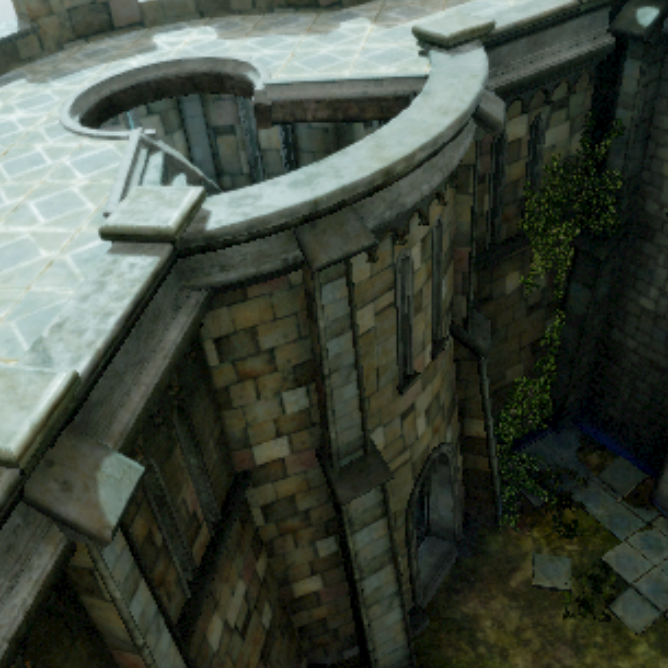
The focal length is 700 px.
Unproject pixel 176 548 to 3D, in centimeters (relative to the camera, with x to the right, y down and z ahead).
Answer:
(-208, 280, 890)

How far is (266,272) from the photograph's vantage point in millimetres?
8442

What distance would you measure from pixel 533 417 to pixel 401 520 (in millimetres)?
6245

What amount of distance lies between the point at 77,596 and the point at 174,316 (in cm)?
311

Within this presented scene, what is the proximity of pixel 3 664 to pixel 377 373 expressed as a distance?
7038 millimetres

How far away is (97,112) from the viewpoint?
1249 cm

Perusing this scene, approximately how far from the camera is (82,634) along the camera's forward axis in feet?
21.8

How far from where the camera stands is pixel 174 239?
24.3 feet

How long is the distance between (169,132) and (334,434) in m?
9.59

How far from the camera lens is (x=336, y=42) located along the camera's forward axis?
12.8 metres

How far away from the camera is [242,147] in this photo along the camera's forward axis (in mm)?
16990

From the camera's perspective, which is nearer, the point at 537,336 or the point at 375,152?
the point at 375,152

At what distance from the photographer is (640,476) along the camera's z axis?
55.7 feet

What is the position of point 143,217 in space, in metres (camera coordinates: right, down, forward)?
(-2.11, -1.27, 7.57)

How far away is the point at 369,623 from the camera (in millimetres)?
12849

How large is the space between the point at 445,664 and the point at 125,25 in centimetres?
1495

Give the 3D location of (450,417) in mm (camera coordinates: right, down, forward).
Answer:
(2228, 1651, 14045)

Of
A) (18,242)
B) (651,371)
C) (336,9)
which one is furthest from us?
(651,371)

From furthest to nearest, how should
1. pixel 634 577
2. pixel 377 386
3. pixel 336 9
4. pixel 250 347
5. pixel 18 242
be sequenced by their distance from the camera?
pixel 634 577 > pixel 336 9 > pixel 377 386 > pixel 250 347 > pixel 18 242

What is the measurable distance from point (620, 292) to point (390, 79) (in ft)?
27.5

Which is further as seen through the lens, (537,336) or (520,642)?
(537,336)

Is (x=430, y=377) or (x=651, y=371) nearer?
(x=430, y=377)

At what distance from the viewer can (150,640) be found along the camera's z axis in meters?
7.15
